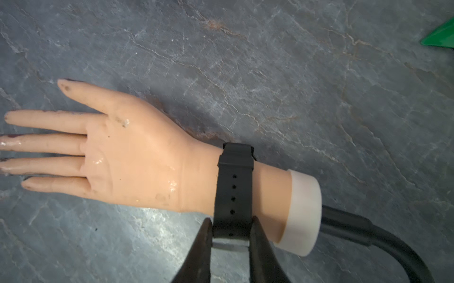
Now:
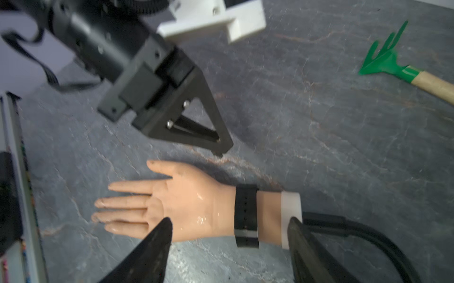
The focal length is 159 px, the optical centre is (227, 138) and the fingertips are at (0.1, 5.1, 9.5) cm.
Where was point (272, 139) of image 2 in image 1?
[285, 116]
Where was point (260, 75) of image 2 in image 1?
[283, 6]
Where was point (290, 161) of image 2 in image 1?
[302, 154]
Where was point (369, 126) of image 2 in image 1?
[412, 124]
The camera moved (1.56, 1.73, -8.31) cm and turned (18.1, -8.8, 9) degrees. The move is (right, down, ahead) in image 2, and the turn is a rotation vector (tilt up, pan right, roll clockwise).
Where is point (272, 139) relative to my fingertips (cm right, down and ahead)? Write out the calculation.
Same point in image 1: (285, 116)
Lens distortion: small
Without the rotation = (285, 116) rotated by (-18.1, 8.8, -9) degrees = (314, 155)
Disparity in x = 314 − 272 = 42 px
Pixels from centre = 314 − 227 = 87 px
Depth = (focal length × move right − pixels from centre × move ahead) ÷ disparity = (159 × 1.56 − 87 × (-8.31)) ÷ 42 = (248.04 − (-722.97)) ÷ 42 = 971.01 ÷ 42 = 23.1 cm
Right of the camera = (x − centre x) × depth ÷ focal length = (272 − 227) × 23.1 ÷ 159 = 6.5 cm
Down from the camera = (y − centre y) × depth ÷ focal length = (139 − 138) × 23.1 ÷ 159 = 0.1 cm
Offset = (right, down, depth) − fingertips = (6.5, 0.1, 23.1) − (0.1, 5.1, 9.5) = (6.4, -5.0, 13.6) cm
Between the fingers? no
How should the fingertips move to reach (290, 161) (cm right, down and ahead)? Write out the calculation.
Same point in image 1: (302, 154)
Lens distortion: small
Without the rotation = (302, 154) rotated by (-18.1, 8.8, -9) degrees = (348, 196)
Disparity in x = 348 − 290 = 58 px
Pixels from centre = 348 − 227 = 121 px
Depth = (focal length × move right − pixels from centre × move ahead) ÷ disparity = (159 × 1.56 − 121 × (-8.31)) ÷ 58 = (248.04 − (-1005.51)) ÷ 58 = 1253.55 ÷ 58 = 21.6 cm
Right of the camera = (x − centre x) × depth ÷ focal length = (290 − 227) × 21.6 ÷ 159 = 8.6 cm
Down from the camera = (y − centre y) × depth ÷ focal length = (161 − 138) × 21.6 ÷ 159 = 3.1 cm
Offset = (right, down, depth) − fingertips = (8.6, 3.1, 21.6) − (0.1, 5.1, 9.5) = (8.5, -2.0, 12.1) cm
Between the fingers? no
